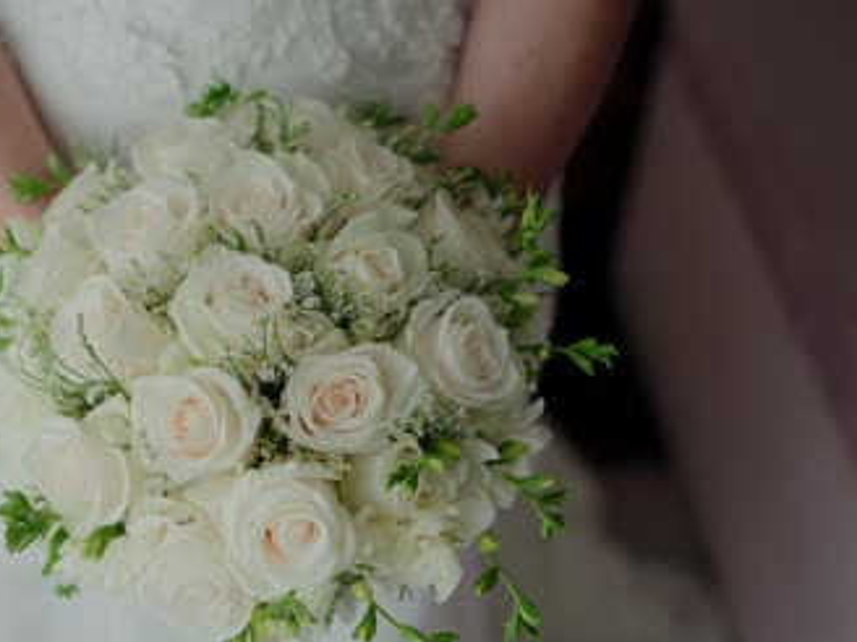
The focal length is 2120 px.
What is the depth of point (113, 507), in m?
0.909
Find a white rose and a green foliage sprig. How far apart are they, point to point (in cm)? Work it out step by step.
White rose: pixel (286, 531), depth ≈ 87.7 cm
Green foliage sprig: pixel (518, 598), depth ≈ 92.3 cm
Offset across the image ≈ 10.7 cm
Depth offset = 92.3 − 87.7 = 4.6 cm
Total distance = √(offset across the image² + depth offset²) = √(10.7² + 4.6²) = 11.6 cm
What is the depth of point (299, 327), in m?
0.903
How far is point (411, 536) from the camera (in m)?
0.909
